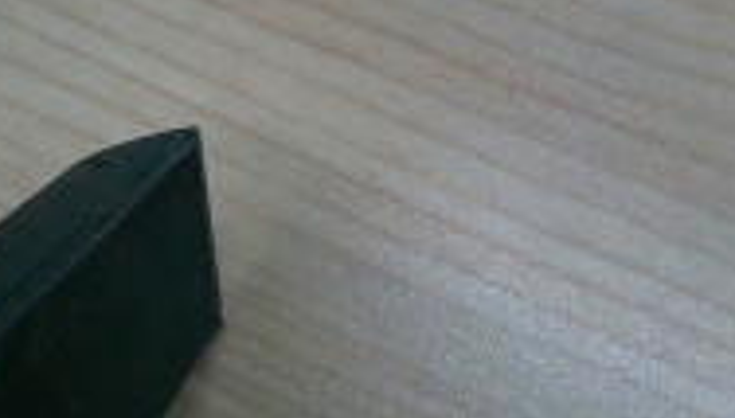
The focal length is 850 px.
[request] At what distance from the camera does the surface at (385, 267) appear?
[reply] 10.8 centimetres.
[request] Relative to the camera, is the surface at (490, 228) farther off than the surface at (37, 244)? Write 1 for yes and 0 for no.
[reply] 1
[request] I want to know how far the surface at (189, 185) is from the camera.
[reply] 8.2 centimetres.
